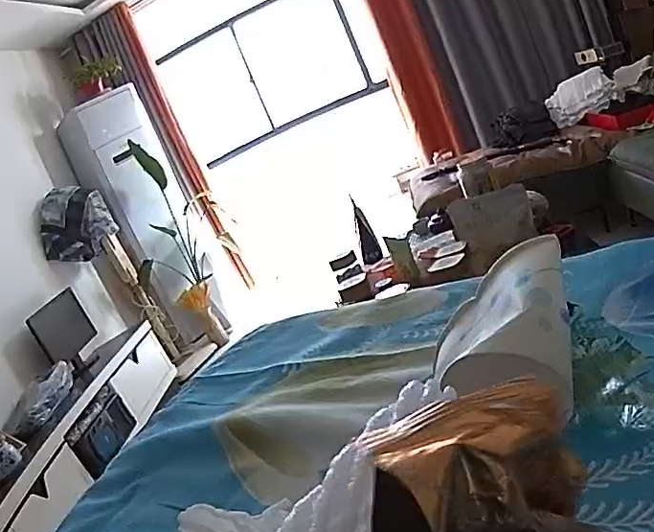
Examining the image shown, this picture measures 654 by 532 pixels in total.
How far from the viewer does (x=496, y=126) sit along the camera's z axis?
3047mm

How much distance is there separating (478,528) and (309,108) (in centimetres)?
405.2

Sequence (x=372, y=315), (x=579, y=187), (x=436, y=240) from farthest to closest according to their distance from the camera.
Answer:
(x=579, y=187) → (x=436, y=240) → (x=372, y=315)

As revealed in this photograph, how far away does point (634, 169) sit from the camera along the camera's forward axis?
188.9 centimetres

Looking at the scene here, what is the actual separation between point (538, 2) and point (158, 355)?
2.92 metres

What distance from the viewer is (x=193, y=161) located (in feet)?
12.14

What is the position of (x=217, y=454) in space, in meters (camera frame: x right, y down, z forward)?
(-0.068, 0.106, 0.332)

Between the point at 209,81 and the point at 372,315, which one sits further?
the point at 209,81

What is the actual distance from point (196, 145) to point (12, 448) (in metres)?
2.56

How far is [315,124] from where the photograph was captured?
407.3cm

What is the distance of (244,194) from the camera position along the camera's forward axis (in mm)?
4179

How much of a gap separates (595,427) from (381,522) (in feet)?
0.46

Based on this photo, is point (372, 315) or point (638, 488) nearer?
point (638, 488)

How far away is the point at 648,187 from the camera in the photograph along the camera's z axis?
180.3cm

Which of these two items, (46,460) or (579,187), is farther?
(579,187)

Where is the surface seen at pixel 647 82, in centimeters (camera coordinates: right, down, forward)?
(144.7, -97.4, 246.9)

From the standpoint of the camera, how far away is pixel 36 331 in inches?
101.21

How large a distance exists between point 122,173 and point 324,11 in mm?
1649

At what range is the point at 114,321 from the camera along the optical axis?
3.23 m

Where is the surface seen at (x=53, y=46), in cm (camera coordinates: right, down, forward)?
(-194.3, -157.9, 355.3)

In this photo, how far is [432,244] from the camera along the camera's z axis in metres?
1.29

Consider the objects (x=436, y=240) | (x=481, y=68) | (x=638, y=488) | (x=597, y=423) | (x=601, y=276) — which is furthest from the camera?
(x=481, y=68)

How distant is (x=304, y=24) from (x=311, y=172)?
3.456ft
